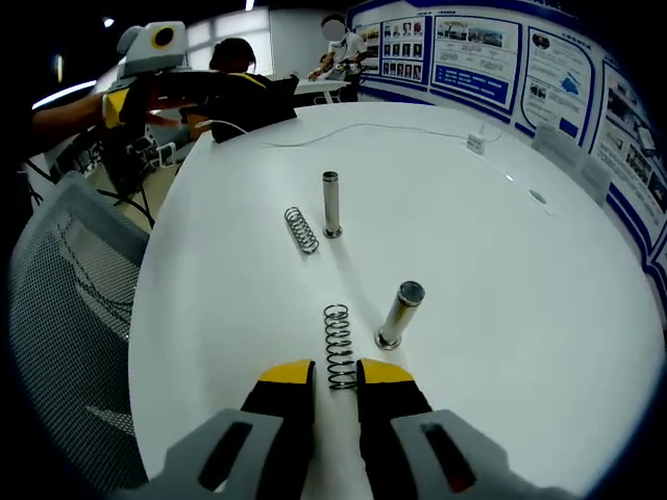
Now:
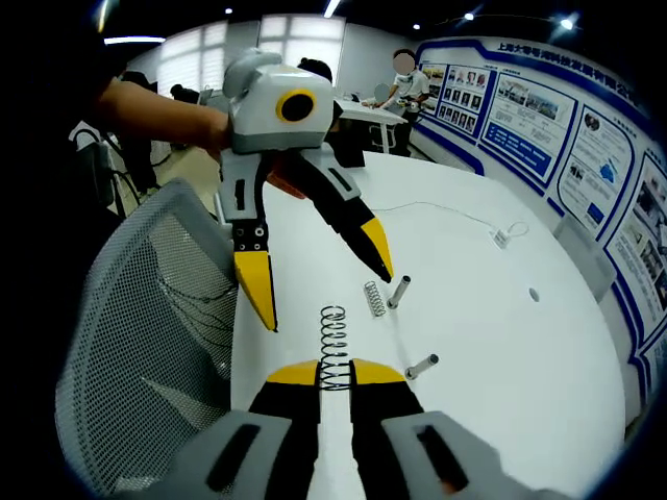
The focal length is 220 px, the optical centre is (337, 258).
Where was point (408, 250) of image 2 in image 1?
[351, 168]
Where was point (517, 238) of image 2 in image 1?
[492, 143]
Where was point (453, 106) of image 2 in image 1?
[396, 60]
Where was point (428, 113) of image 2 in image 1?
[372, 73]
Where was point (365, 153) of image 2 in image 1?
[296, 109]
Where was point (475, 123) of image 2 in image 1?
[422, 70]
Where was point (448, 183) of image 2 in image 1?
[398, 112]
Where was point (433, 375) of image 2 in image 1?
[430, 330]
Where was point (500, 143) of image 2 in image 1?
[452, 82]
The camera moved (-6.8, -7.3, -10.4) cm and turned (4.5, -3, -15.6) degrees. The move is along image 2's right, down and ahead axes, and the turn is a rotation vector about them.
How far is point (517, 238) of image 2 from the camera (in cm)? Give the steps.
Match in image 1: (492, 143)
Lens distortion: too large to triangulate
Depth by eye ≈ 51.3 cm
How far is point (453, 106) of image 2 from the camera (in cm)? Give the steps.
Match in image 1: (396, 60)
Lens distortion: too large to triangulate
Depth by eye ≈ 236.0 cm
